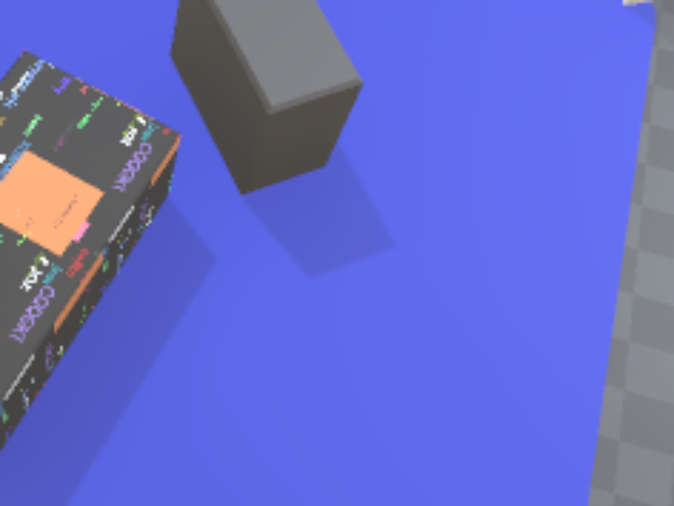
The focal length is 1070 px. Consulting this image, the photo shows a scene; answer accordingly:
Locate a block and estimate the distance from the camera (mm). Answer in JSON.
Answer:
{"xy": [261, 64], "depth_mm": 294}

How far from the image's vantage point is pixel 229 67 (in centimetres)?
30.2

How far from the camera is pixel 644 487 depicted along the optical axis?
31.9cm

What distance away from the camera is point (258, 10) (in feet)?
0.99

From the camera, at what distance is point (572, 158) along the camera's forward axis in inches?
14.31

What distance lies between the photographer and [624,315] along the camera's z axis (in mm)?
342

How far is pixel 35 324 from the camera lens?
0.26 metres

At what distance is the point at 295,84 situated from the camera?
293 mm
